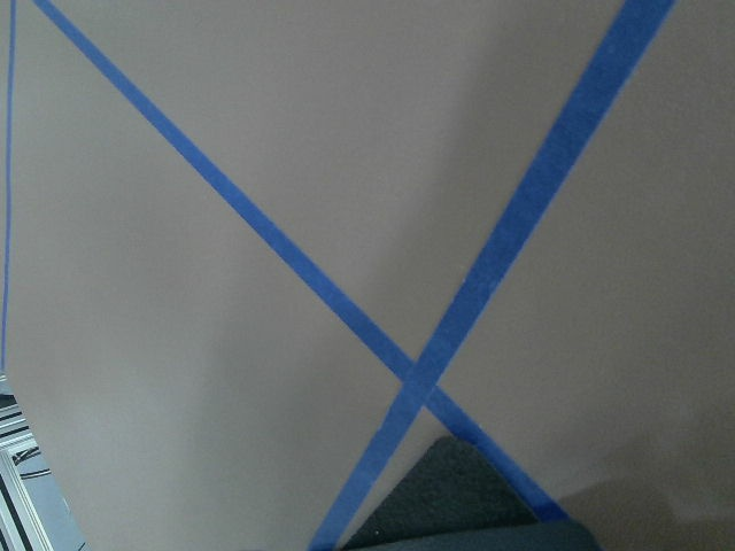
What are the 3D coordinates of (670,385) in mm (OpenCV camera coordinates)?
(74, 27, 129)

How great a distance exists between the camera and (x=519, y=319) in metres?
0.153

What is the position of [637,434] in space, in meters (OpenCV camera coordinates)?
(0.070, 0.041, 0.136)

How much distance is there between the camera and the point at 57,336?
1.419 feet

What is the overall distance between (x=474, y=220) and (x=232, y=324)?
0.466ft

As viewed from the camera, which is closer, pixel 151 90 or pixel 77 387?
pixel 151 90

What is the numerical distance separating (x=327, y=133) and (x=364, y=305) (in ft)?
0.209

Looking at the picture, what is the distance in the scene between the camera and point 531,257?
0.147m

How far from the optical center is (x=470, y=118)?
0.153m

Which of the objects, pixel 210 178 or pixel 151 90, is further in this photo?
pixel 151 90

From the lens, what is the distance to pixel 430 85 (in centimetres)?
16.0

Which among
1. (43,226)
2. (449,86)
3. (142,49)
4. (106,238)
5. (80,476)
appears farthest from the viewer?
(80,476)

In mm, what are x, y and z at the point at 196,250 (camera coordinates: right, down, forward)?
(-85, -11, 264)

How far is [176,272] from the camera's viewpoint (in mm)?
282

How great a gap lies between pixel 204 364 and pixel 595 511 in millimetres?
198

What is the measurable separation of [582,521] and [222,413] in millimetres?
184

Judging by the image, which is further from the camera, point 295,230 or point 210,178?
point 210,178

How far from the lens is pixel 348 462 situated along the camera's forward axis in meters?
0.213

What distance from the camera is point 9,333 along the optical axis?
531 millimetres

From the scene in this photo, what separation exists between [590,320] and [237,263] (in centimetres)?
15.8

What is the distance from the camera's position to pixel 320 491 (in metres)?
0.229

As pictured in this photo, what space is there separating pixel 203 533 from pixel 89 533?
22.8 cm

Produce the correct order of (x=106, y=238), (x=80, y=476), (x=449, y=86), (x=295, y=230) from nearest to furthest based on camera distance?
(x=449, y=86) < (x=295, y=230) < (x=106, y=238) < (x=80, y=476)
